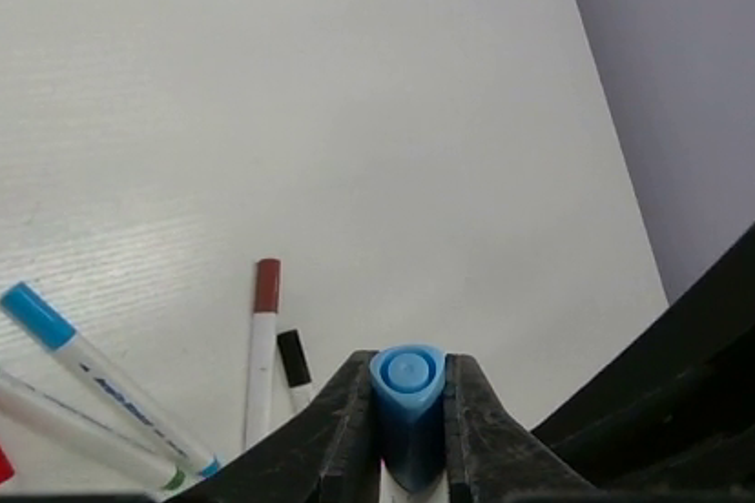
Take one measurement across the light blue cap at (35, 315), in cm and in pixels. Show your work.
Physical size ≈ 3.0 cm
Endpoints: (7, 290), (64, 341)
Size in pixels = √((64 - 7)² + (341 - 290)²) = 76 px
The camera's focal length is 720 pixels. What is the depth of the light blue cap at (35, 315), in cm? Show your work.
Distance = focal length · physical size / size in pixels = 720 · 3.0 / 76 = 28.4 cm
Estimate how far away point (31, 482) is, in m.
0.288
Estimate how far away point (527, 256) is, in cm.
56.1
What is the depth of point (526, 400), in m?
0.527
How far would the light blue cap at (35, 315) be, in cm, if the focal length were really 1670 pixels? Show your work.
Distance = focal length · physical size / size in pixels = 1670 · 3.0 / 76 = 65.9 cm
